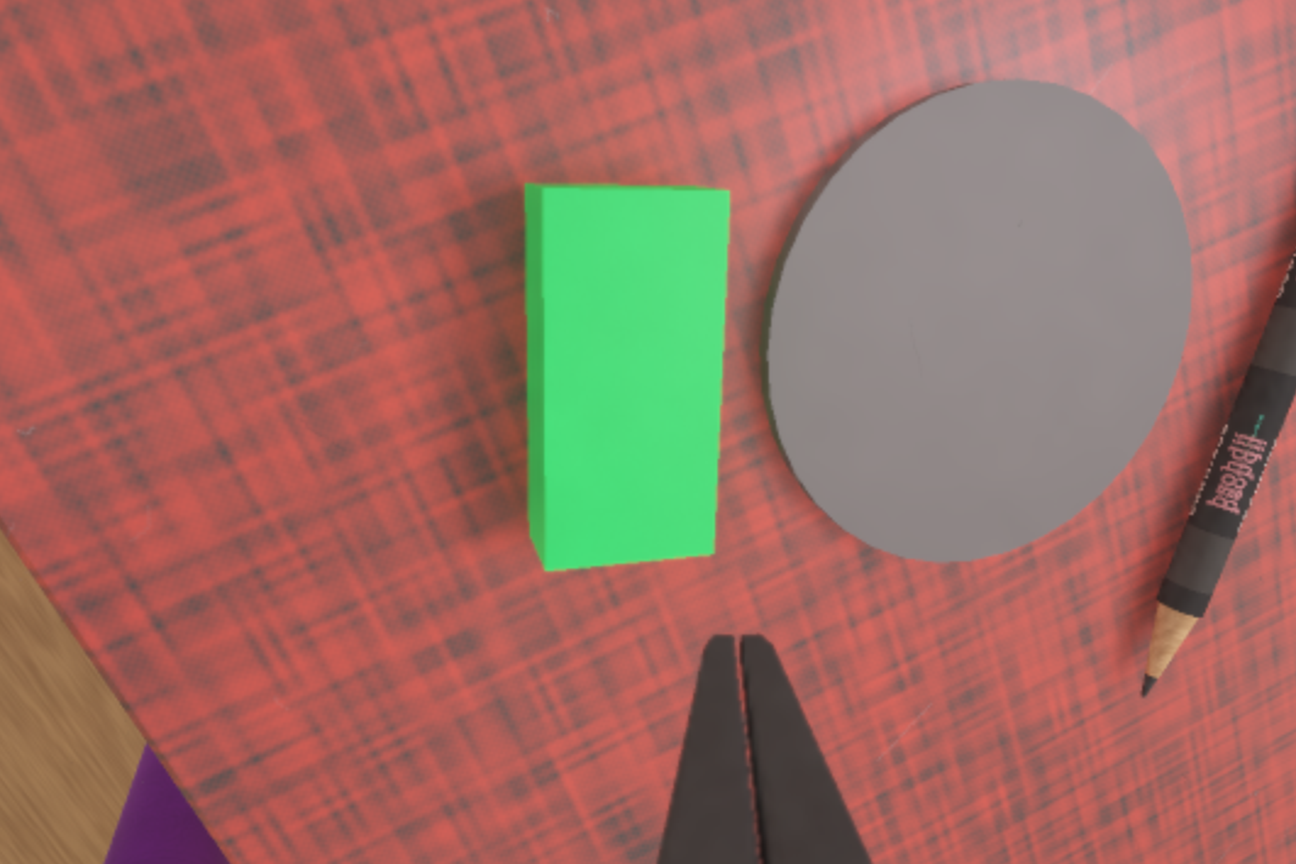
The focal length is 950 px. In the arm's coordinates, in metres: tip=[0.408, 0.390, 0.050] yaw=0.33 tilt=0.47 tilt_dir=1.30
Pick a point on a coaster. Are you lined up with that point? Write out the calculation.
Coaster: at (977, 318)
Where the gripper would land: (619, 489)
Error right in the picture ≈ 0.076 m
Error up in the picture ≈ 0.022 m
Picture right, in the arm's axes = (cos(yaw), sin(yaw)) = (cos(0.33), sin(0.33)) = (0.946, 0.324)
Picture up, in the arm's axes = (-sin(yaw), cos(yaw)) = (-0.324, 0.946)
Move = error right × picture right + error up × picture up = 0.076 × (0.946, 0.324) + 0.022 × (-0.324, 0.946) = (0.065, 0.045) m
Target = tip + move = (0.408, 0.390) + (0.065, 0.045) = (0.473, 0.435) m
Distance to move = √(0.065² + 0.045²) = 0.079 m
Lined up (within 0.02 m)? 0.079 ≥ 0.02, so no
